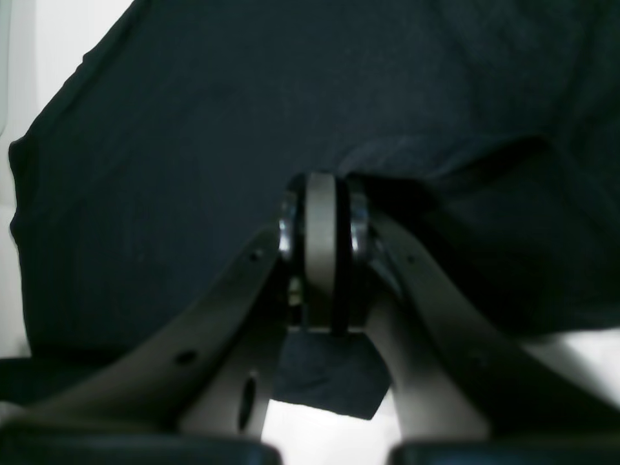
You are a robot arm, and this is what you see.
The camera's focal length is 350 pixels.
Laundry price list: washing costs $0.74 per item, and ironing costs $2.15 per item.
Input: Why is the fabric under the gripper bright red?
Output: It isn't red; it's very dark.
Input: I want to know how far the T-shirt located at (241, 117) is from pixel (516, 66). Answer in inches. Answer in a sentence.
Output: The segment joining the T-shirt located at (241, 117) and pixel (516, 66) has a length of 7.4 inches.
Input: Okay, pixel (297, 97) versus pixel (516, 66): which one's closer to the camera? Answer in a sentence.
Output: Of pixel (297, 97) and pixel (516, 66), the camera is closer to pixel (516, 66).
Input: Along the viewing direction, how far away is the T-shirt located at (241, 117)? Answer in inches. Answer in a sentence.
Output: From the lens, the T-shirt located at (241, 117) is about 10.8 inches away.
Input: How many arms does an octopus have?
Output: Eight arms.
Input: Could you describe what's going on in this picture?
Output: A dark gripper reaches down over a large piece of dark fabric, which looks like a garment. The fabric lies on a pale surface and is folded or bunched up near the gripper's tip.
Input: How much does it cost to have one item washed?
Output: Washing one item costs $0.74.
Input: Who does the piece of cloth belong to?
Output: Can't tell from the photo.
